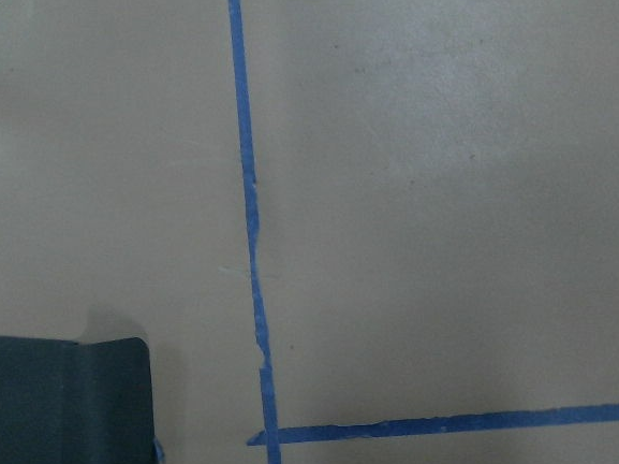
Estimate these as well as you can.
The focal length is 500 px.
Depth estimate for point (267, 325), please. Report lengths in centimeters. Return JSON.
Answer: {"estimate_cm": 35.0}
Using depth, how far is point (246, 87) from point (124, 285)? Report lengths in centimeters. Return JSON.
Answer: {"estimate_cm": 17.9}
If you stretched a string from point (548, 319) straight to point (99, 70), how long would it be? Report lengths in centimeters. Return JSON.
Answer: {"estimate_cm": 39.5}
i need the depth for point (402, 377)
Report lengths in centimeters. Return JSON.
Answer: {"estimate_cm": 32.0}
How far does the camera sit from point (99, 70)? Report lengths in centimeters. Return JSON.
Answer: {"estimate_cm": 42.3}
